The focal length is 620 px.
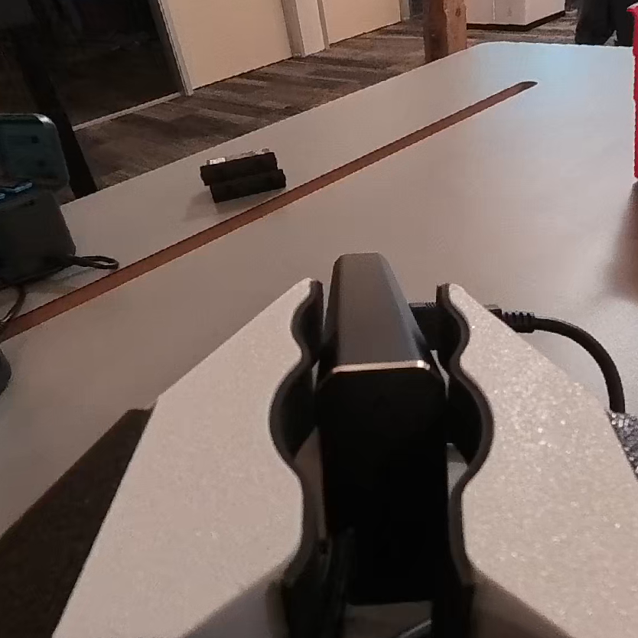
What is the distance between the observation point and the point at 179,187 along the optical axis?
1.708ft

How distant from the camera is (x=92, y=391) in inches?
11.96

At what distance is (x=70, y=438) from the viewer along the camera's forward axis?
27.7 centimetres

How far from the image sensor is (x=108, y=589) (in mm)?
69
